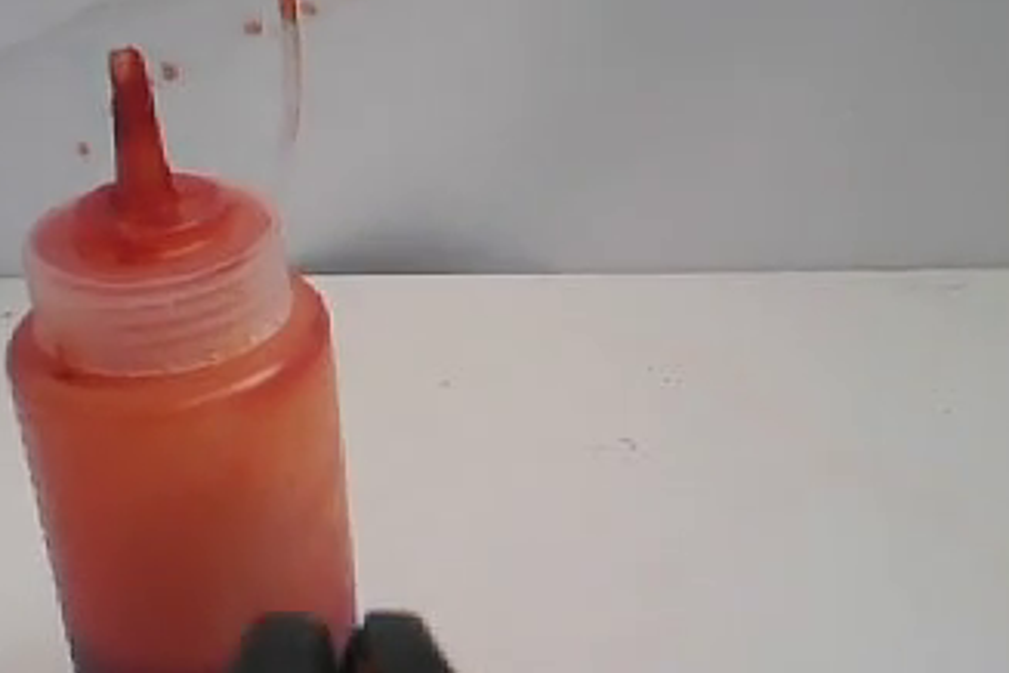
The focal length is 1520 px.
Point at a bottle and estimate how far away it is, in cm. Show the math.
Location: (183, 486)
Edge pixels: (25, 456), (338, 386)
Size in pixels = √((338 − 25)² + (456 − 386)²) = 321 px
Real size ≈ 7.3 cm
Depth = focal length × real size ÷ size in pixels = 1520 × 7.3 ÷ 321 = 34.6 cm
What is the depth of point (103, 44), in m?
0.688
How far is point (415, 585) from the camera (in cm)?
51.9
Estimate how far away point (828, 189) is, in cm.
69.2
